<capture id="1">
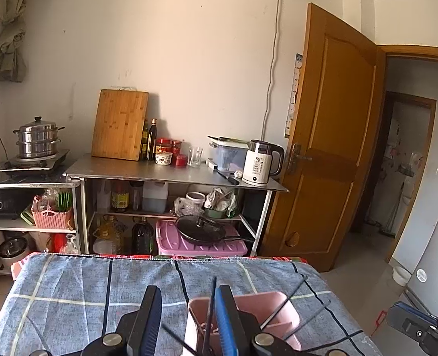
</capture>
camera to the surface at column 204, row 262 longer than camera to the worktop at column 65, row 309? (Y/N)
Y
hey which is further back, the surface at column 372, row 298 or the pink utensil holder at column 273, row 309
surface at column 372, row 298
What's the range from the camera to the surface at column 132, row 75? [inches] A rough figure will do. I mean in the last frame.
56
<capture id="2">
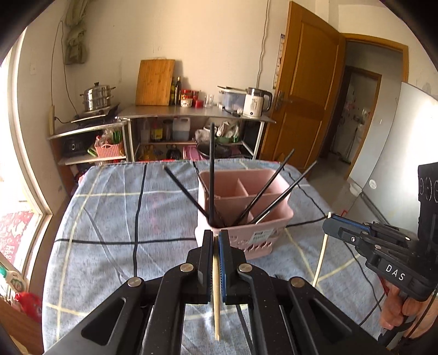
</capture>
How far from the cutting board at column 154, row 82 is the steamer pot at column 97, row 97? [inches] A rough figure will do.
20
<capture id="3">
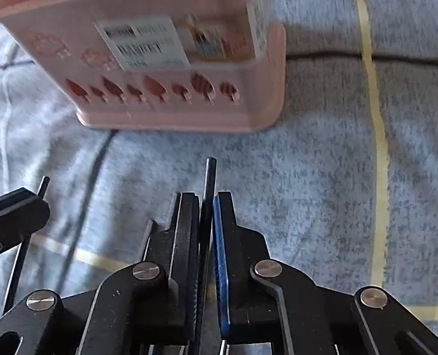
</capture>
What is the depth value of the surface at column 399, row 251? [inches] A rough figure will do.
6
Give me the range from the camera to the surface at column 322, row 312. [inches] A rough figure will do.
3
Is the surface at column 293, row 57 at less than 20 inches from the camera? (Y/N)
Y
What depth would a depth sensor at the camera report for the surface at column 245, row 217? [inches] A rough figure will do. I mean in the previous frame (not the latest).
11
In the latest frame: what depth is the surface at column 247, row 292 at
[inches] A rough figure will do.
3
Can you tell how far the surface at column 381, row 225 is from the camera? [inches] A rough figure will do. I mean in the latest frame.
6
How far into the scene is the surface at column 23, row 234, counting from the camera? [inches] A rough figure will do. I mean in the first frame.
47
